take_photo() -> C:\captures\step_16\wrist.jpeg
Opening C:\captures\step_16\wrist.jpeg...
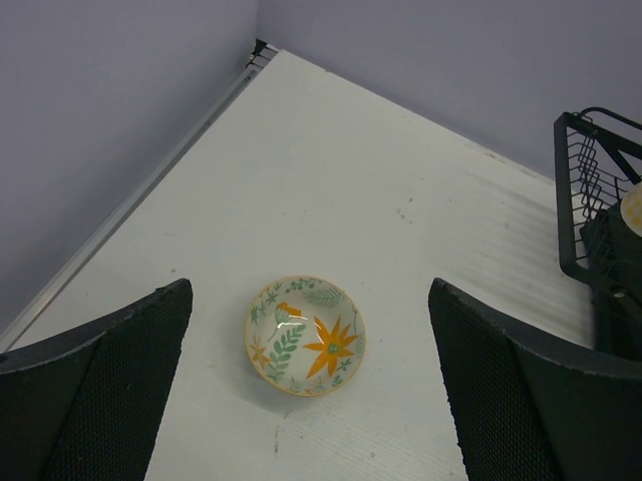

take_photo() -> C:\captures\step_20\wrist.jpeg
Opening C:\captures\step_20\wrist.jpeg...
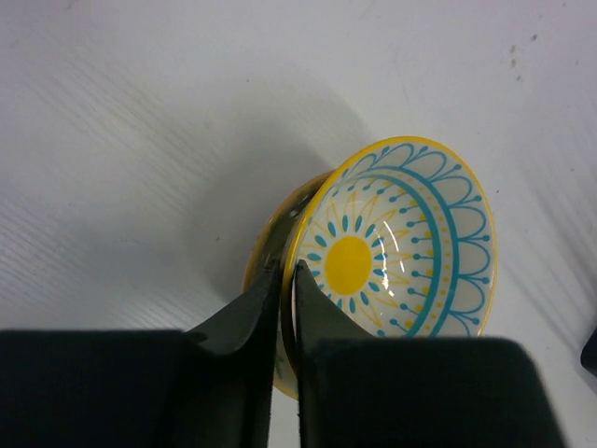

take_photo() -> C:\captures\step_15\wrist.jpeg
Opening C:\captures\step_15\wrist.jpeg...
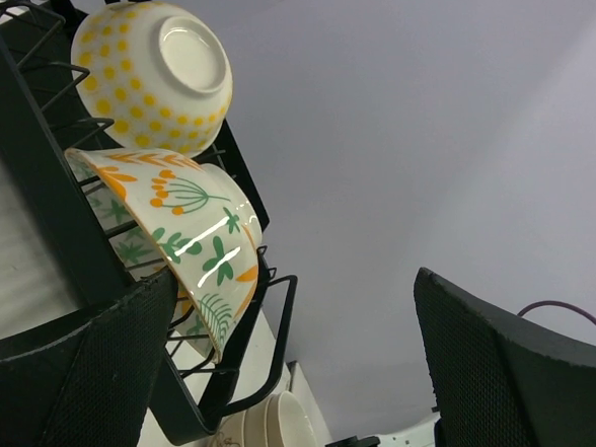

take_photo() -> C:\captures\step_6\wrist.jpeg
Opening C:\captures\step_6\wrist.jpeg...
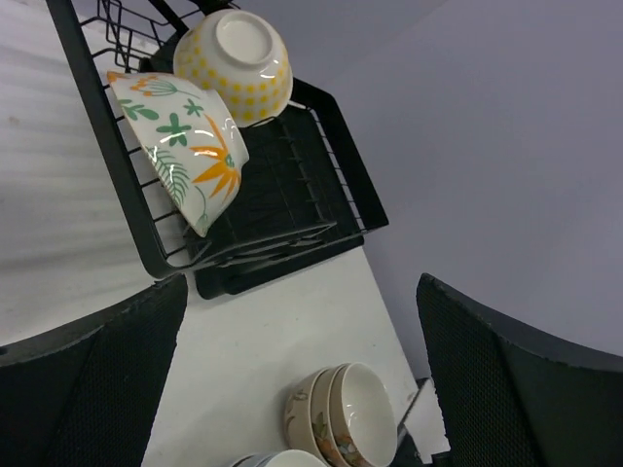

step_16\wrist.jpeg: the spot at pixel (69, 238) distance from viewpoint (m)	0.436
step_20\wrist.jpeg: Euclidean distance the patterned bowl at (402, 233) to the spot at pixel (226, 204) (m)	0.098
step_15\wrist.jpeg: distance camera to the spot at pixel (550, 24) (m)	0.736
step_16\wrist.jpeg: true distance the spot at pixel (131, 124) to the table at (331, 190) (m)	0.266
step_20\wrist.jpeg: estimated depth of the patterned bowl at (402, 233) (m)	0.199
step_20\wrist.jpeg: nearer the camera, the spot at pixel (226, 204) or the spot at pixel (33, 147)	spot at pixel (33, 147)
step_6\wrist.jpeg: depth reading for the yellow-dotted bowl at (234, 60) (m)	0.338
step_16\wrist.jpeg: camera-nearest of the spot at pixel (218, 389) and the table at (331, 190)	spot at pixel (218, 389)
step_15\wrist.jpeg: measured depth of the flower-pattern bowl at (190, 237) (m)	0.154
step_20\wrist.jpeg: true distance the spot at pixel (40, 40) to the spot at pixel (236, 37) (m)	0.091
